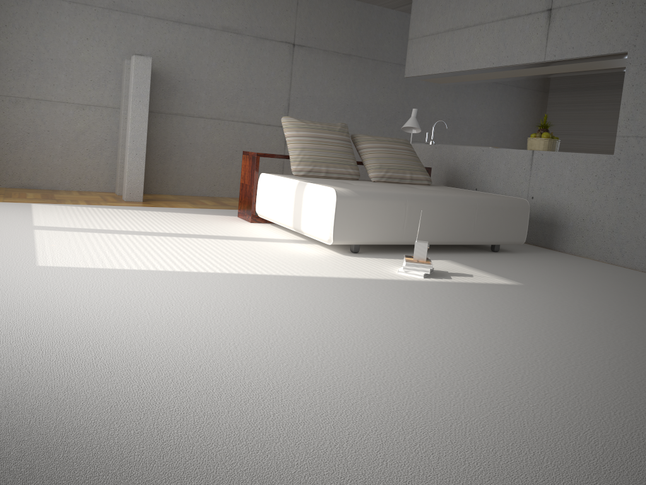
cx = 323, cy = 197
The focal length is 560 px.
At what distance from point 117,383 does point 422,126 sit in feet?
27.1

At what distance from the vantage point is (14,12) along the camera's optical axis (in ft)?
21.4

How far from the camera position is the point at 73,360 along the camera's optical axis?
6.38 ft

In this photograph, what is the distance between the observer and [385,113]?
9.13 meters

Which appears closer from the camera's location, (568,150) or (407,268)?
(407,268)

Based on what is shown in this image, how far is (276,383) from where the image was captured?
1909mm

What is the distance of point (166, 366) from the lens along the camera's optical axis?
1963 mm

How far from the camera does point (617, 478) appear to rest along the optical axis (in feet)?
4.96

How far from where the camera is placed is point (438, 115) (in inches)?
380

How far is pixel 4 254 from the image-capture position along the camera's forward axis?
338 cm

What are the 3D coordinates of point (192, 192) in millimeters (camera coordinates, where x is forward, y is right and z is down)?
(7784, -1827, -69)

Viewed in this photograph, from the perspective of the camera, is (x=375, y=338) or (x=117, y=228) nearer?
(x=375, y=338)

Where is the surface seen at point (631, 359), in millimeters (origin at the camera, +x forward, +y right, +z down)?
(2519, 1392, 727)

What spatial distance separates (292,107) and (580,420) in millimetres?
6953

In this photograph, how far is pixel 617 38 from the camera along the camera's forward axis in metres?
5.24

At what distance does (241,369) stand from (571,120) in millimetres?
9932

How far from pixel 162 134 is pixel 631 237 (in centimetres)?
566

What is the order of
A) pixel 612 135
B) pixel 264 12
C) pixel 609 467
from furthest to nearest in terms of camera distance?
pixel 612 135, pixel 264 12, pixel 609 467

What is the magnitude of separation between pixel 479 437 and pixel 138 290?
189 centimetres

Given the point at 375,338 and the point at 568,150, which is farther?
the point at 568,150

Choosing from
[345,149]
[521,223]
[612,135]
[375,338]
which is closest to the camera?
[375,338]

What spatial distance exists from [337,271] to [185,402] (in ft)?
6.95

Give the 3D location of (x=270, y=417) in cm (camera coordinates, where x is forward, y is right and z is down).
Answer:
(167, -16, 66)
